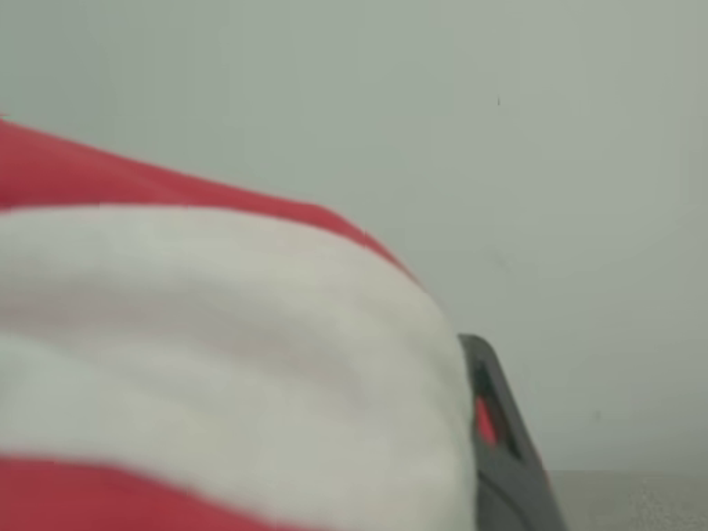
How much distance separates the camera from the surface at (x=234, y=116) (cm)? -> 70.9 centimeters
I'm wondering how far the surface at (x=85, y=75) is from the surface at (x=506, y=220). Give it in cm. -> 44.5 centimeters
I want to know how far the surface at (x=242, y=10) is from the camera. Give it in cm. -> 67.7 centimeters
